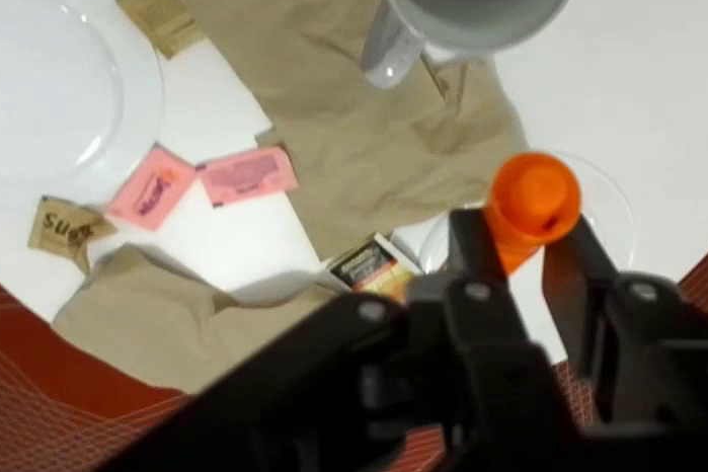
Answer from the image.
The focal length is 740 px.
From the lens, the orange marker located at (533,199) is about 15 centimetres away.
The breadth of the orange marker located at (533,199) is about 2 centimetres.
